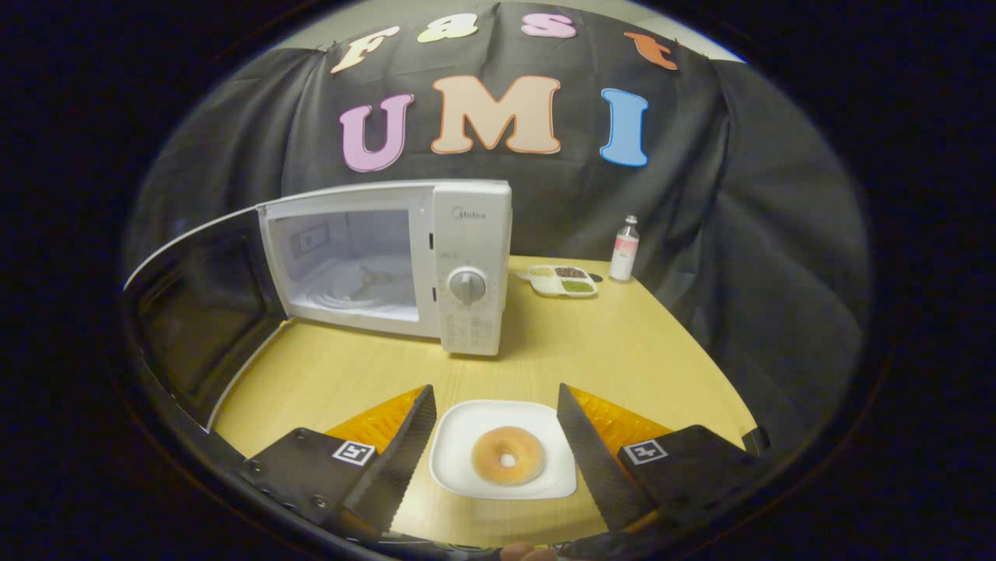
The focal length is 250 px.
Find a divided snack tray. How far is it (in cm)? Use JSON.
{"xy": [564, 280], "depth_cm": 56.6}
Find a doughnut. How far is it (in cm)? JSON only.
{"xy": [507, 456], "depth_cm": 19.3}
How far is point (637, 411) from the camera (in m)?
0.246
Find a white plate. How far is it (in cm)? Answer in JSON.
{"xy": [467, 467], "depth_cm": 18.1}
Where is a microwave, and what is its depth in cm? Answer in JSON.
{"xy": [467, 257], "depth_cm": 26.6}
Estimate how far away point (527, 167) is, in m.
0.600
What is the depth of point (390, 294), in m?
0.401
